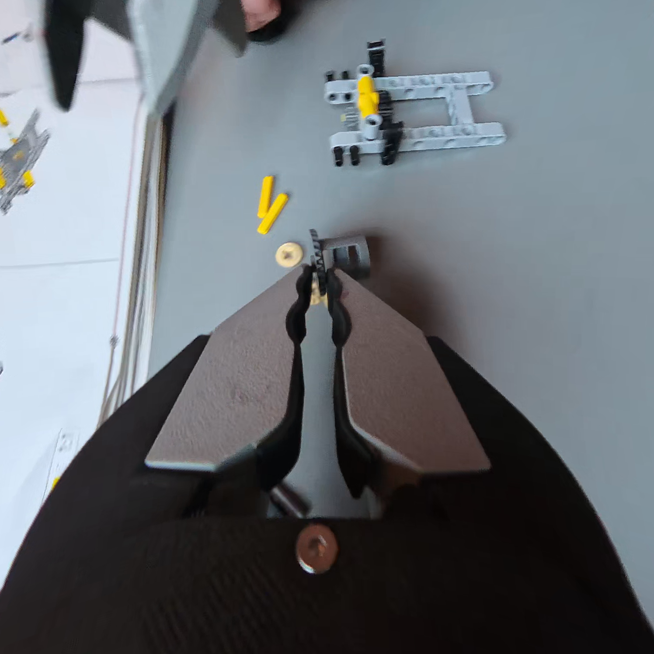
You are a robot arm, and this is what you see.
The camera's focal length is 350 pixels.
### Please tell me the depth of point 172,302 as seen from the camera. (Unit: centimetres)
approx. 17.7 centimetres

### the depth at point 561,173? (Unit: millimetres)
approx. 168 millimetres

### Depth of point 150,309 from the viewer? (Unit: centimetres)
approx. 17.7 centimetres

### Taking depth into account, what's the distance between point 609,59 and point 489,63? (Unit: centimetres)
approx. 5.9 centimetres

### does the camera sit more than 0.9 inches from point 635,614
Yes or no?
yes

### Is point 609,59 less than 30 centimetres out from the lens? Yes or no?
yes

